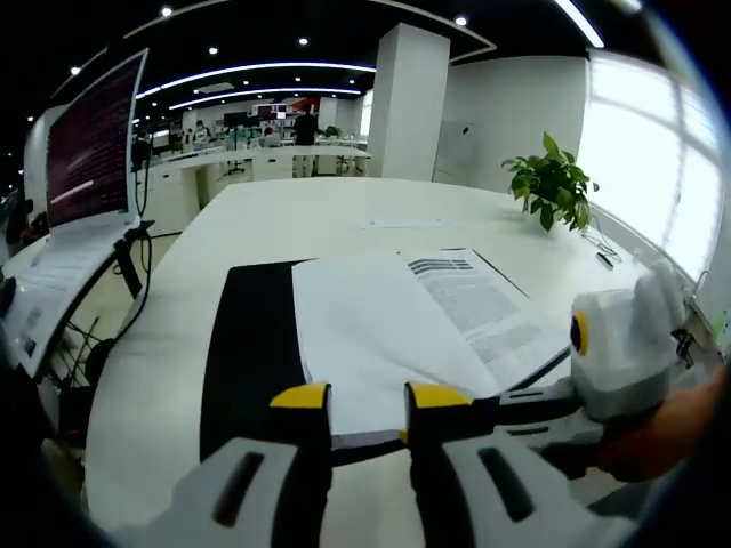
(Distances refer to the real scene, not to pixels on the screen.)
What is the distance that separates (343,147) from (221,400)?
3108mm

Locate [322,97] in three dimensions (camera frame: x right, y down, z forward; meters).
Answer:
(-1.291, -4.980, 5.377)

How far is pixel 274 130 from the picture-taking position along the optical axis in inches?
152.55

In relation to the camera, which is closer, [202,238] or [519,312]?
[519,312]

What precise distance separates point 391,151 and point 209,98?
568.0cm

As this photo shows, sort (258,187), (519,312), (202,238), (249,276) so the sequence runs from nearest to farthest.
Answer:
1. (519,312)
2. (249,276)
3. (202,238)
4. (258,187)

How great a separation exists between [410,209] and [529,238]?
0.41 m

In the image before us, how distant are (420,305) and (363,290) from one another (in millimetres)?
82

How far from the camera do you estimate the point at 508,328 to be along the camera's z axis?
11.13 inches

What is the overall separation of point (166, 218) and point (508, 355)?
111.67 inches

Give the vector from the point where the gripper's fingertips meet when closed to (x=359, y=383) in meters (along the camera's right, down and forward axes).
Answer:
(-0.012, 0.047, 0.101)

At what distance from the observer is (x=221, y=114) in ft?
15.21

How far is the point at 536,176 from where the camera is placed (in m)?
0.67

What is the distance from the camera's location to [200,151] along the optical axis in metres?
3.57

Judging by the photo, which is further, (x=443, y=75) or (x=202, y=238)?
(x=443, y=75)

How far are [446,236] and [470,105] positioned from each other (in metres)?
3.46

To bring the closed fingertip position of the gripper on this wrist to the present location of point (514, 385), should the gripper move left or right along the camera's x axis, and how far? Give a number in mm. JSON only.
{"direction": "right", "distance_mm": 157}

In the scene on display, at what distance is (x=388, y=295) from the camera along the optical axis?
0.33 m

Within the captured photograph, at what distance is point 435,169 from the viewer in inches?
142.27

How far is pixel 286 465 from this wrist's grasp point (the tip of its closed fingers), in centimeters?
7.1

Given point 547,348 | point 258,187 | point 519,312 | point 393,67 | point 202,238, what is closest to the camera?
point 547,348

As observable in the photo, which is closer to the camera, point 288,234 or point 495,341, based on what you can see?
point 495,341

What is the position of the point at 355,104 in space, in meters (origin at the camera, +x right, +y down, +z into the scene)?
(-0.365, -4.910, 5.717)

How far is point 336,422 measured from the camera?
17.9 cm

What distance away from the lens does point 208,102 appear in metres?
4.17

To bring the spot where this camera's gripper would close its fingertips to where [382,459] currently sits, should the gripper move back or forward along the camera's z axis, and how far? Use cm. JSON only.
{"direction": "forward", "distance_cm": 3.9}

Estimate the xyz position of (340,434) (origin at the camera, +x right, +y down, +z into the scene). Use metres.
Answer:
(-0.023, 0.136, 0.170)
